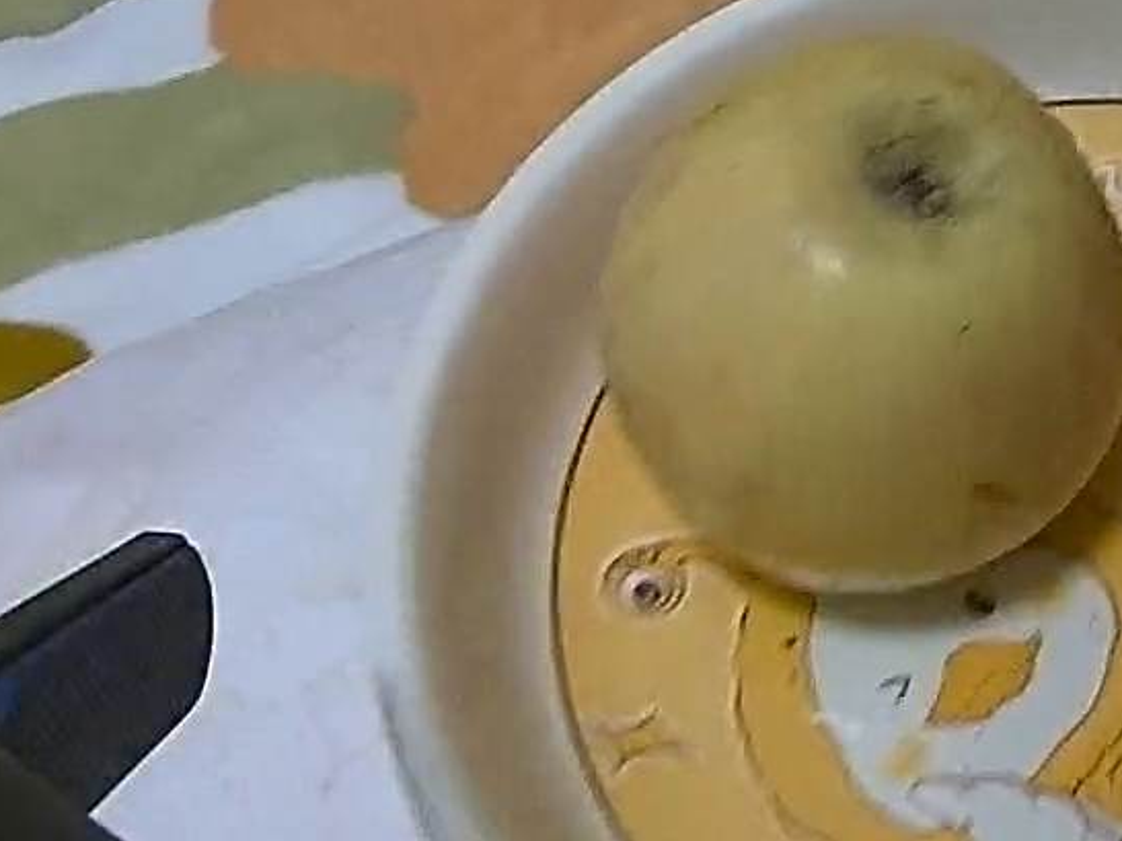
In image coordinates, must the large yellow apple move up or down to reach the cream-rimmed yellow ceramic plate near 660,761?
down
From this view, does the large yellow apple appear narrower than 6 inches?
Yep.
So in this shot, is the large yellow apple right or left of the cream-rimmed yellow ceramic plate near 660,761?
right
